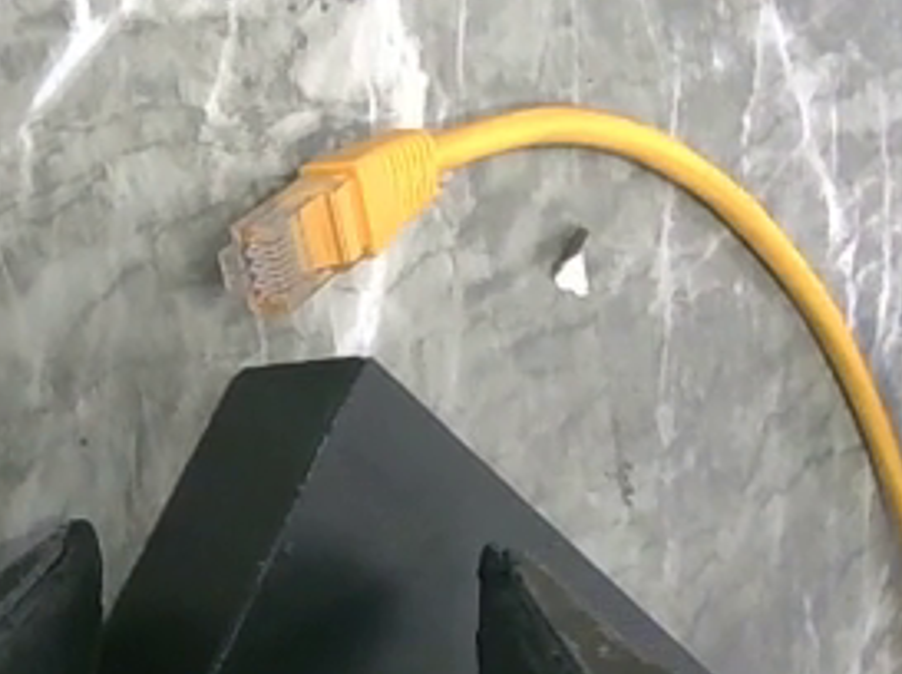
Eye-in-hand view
### Tell me the width of the yellow plug at 355,199 in the real world.
0.015 meters

